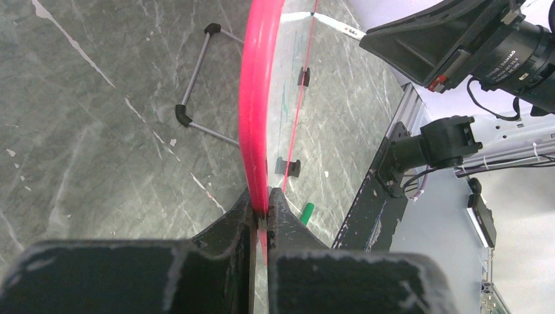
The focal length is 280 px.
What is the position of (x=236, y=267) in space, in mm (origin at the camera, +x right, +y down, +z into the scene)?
(-8, 22, 56)

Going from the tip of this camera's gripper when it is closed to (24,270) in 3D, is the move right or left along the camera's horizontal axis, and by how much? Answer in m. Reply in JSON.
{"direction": "left", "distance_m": 0.023}

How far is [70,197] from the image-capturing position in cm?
23.4

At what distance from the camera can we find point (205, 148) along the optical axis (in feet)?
1.069

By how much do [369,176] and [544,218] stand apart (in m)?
0.673

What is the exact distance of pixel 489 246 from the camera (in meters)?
0.818

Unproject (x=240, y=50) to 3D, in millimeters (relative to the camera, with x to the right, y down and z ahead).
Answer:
(-51, -153, 399)

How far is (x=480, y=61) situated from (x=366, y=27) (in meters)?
0.557

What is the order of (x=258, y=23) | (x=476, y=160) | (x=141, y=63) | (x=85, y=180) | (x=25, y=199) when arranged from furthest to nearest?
(x=476, y=160) → (x=141, y=63) → (x=85, y=180) → (x=25, y=199) → (x=258, y=23)

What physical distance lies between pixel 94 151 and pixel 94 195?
40 millimetres

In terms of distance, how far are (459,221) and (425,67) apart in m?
0.637

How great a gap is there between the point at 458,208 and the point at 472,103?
0.284 m

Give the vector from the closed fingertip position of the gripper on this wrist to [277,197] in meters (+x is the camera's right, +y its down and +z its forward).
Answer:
(0.006, -0.001, -0.027)

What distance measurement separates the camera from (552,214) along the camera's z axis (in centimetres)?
79.4

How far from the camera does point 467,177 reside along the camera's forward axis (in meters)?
0.876

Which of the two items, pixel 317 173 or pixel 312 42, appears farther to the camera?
pixel 312 42

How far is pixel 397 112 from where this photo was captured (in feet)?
2.222

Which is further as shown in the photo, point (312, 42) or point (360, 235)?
point (312, 42)

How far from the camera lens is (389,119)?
2.116 ft

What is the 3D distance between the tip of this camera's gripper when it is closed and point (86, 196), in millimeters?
184

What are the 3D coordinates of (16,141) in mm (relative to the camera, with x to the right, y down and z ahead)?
(-206, -14, 221)

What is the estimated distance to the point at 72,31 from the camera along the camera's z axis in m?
0.267

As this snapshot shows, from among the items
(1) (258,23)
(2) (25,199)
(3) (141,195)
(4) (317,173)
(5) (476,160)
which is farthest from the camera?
(5) (476,160)

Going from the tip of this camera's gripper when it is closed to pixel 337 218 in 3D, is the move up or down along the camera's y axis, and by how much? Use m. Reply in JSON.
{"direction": "down", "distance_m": 0.076}

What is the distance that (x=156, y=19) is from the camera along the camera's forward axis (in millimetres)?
327

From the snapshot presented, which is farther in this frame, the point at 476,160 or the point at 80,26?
the point at 476,160

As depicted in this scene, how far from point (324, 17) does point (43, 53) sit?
275mm
